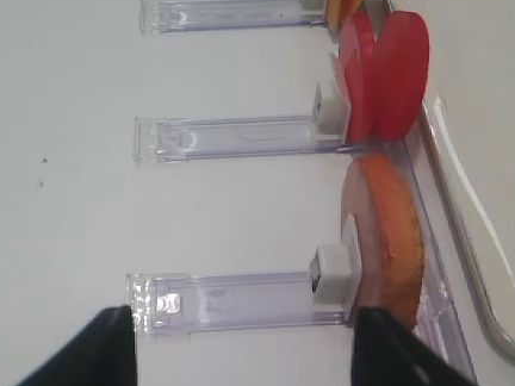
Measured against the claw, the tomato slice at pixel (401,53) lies right.
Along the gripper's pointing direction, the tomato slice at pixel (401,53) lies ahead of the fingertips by 260 millimeters.
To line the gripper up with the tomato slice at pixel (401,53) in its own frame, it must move 20 millimeters up.
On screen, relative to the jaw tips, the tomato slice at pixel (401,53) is higher.
